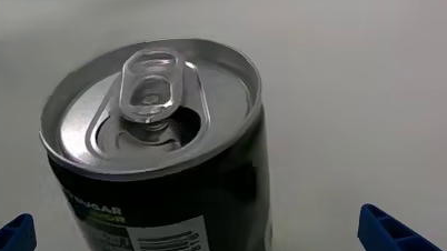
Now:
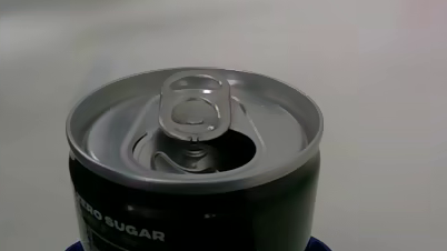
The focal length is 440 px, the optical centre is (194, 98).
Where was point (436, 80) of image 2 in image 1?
[444, 42]
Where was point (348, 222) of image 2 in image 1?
[353, 169]
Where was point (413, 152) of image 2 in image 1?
[418, 107]
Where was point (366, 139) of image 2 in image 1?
[373, 96]
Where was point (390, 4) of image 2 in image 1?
out of view
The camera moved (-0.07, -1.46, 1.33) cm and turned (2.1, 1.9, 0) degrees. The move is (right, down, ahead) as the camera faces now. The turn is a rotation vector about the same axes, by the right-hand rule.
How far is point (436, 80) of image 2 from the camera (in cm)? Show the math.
Match in image 1: (444, 42)
Lens distortion: small
Without the rotation = (444, 42) rotated by (-2.1, -1.9, 0) degrees = (424, 59)
Disparity in y = 59 - 80 = -21 px
Pixels from centre = 59 - 98 = -39 px
Depth = (focal length · move down - pixels from centre · move ahead) / disparity = (440 · (-1.46) - (-39) · 1.33) / (-21) = (-642.4 - (-51.87)) / (-21) = -590.53 / (-21) = 28.1 cm
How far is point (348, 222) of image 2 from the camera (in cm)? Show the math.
Match in image 1: (353, 169)
Lens distortion: small
Without the rotation = (353, 169) rotated by (-2.1, -1.9, 0) degrees = (338, 185)
Disparity in y = 185 - 222 = -37 px
Pixels from centre = 185 - 98 = 87 px
Depth = (focal length · move down - pixels from centre · move ahead) / disparity = (440 · (-1.46) - 87 · 1.33) / (-37) = (-642.4 - 115.71) / (-37) = -758.11 / (-37) = 20.5 cm
